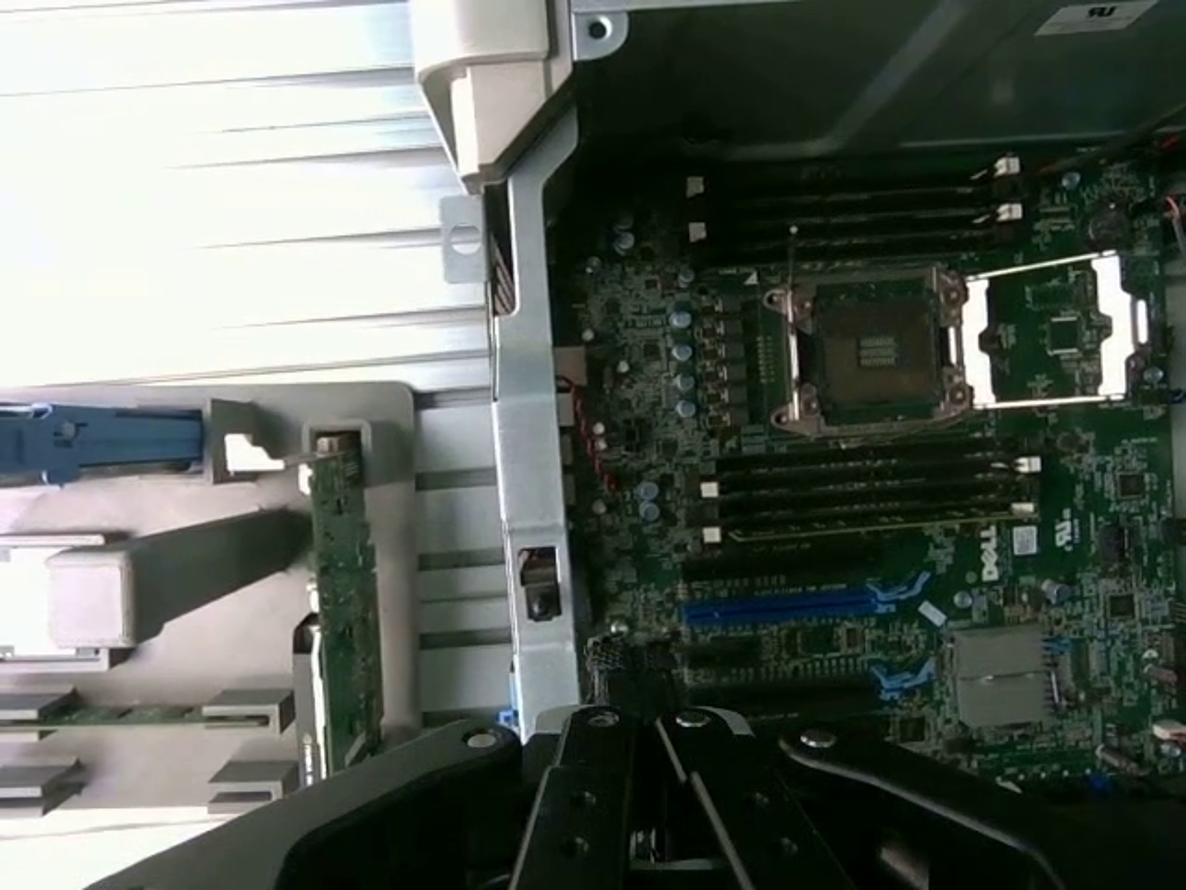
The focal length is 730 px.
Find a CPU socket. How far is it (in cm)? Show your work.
Pixel: (875, 343)
Edges: (788, 357), (962, 346)
Apparent size = sqrt((962 - 788)**2 + (357 - 346)**2) = 174 px
True size ~ 8.3 cm
Distance from the camera = focal length * true size / apparent size = 730 * 8.3 / 174 = 34.8 cm
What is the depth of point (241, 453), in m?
0.339
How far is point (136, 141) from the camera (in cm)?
35.5
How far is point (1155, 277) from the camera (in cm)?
34.7
